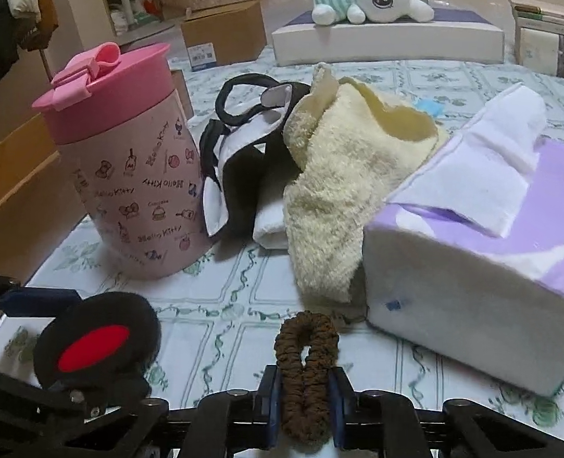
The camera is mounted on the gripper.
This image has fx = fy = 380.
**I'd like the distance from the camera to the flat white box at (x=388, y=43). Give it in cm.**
Maybe 53.0 centimeters.

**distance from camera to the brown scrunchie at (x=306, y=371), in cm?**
Depth: 13.5 centimeters.

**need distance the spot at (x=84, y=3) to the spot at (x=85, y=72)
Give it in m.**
Close to 1.929 meters.

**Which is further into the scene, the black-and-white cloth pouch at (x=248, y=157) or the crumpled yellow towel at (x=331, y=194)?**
the black-and-white cloth pouch

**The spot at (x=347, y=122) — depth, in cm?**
Roughly 19.7 centimeters.

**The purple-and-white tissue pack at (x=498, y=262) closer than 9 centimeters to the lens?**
No.

